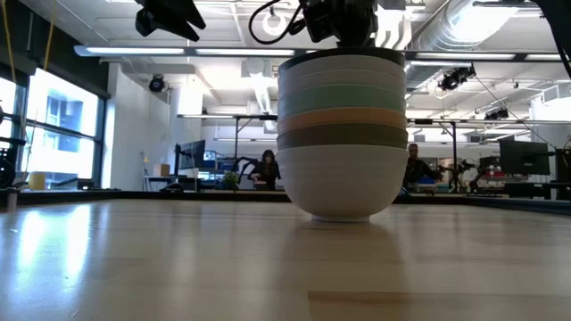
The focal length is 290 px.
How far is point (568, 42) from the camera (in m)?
0.408
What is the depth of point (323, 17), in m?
0.462
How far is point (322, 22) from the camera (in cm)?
47.1
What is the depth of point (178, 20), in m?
0.483
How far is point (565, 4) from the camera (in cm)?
39.3
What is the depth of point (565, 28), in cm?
40.5
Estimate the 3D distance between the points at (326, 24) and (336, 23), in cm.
5.2
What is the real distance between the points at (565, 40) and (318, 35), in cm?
35.2
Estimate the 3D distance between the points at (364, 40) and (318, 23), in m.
0.093
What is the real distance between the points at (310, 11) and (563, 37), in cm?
36.4
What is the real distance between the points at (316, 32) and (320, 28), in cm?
1.1
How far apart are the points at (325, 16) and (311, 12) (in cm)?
2.2
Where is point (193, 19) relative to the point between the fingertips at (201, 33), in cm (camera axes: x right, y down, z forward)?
-0.3, -0.8, -3.2
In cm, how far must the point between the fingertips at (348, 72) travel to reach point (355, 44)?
4.2
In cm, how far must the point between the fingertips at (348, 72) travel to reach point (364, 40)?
4.9
